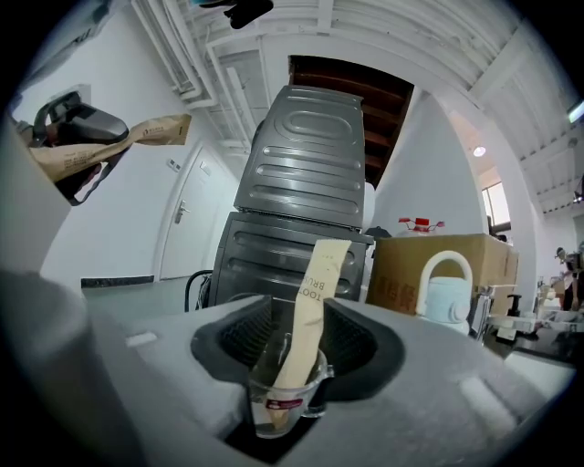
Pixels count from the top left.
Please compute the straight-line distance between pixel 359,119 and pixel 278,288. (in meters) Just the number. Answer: 0.846
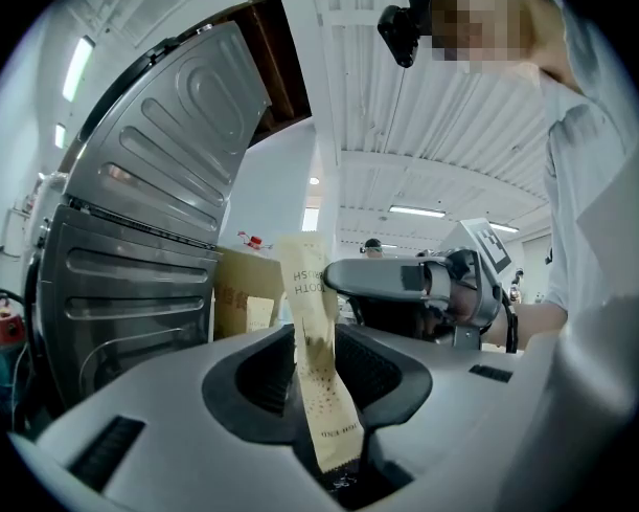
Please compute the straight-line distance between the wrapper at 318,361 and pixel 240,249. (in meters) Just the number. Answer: 0.777
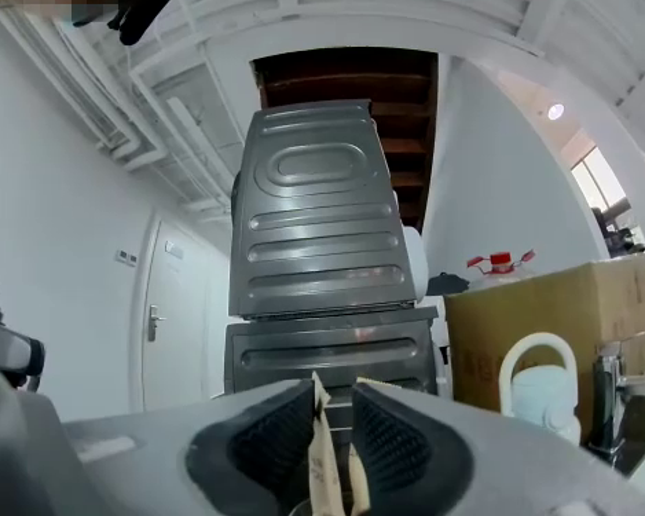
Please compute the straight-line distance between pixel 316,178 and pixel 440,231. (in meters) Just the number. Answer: 1.537
